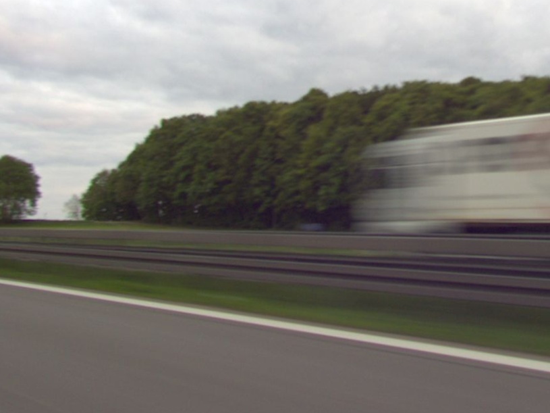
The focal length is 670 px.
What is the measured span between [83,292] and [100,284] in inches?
27.2

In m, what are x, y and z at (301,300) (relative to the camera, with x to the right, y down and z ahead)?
(0.45, 1.44, 10.70)

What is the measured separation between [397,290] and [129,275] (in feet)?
26.9

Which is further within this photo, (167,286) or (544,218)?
(544,218)

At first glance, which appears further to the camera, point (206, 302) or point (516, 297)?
point (206, 302)

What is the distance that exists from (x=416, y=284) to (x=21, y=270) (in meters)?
13.5

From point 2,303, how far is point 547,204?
11732 millimetres

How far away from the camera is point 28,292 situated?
1408cm

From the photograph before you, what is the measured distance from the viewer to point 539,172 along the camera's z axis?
15773mm

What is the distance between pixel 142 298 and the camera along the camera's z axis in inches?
491

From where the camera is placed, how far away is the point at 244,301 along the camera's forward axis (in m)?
10.8

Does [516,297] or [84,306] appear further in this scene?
[84,306]

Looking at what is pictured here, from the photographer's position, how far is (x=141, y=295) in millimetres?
12843

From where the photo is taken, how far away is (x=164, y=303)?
1167 cm

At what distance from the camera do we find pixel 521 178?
16181 millimetres

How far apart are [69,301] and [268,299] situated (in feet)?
12.1

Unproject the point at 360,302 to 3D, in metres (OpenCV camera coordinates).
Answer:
(1.28, 1.38, 9.90)

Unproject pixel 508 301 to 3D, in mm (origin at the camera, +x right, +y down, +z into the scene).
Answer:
(2602, 1041, 7217)

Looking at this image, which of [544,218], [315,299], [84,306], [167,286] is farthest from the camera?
[544,218]

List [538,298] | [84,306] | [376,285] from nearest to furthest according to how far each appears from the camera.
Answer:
[538,298]
[376,285]
[84,306]

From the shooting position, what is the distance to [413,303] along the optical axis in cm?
934

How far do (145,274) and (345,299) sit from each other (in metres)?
6.00

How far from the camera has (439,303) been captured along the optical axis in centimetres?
841
